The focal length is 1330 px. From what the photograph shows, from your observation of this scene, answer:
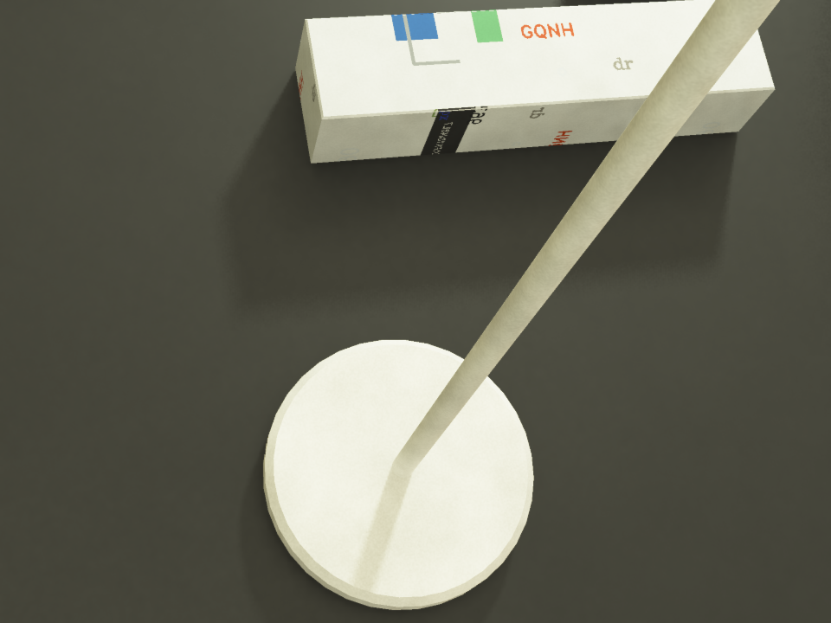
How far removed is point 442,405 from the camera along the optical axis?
1.345ft

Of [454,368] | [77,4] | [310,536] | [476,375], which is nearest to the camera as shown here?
[476,375]

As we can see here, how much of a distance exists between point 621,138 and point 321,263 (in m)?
0.29

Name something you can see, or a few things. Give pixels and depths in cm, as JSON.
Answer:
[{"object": "box", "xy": [504, 78], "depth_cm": 53.0}]

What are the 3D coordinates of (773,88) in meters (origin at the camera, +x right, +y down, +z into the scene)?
(0.149, -0.093, 0.553)

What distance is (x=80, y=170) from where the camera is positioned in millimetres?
525

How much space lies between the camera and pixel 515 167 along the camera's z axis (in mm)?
562

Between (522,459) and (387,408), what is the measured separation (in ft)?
0.18

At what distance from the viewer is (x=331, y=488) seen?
48.5 cm

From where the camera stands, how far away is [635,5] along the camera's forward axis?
555mm

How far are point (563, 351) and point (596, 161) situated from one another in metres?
0.09

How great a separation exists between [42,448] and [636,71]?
27.7 centimetres

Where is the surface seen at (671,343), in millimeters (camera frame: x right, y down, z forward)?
(105, 13, 547)

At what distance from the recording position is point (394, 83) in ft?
1.71

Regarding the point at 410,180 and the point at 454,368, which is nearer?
the point at 454,368

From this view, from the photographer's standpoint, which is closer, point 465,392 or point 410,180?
point 465,392

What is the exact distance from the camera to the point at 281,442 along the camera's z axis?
0.49 m

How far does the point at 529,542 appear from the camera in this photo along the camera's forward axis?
506 mm
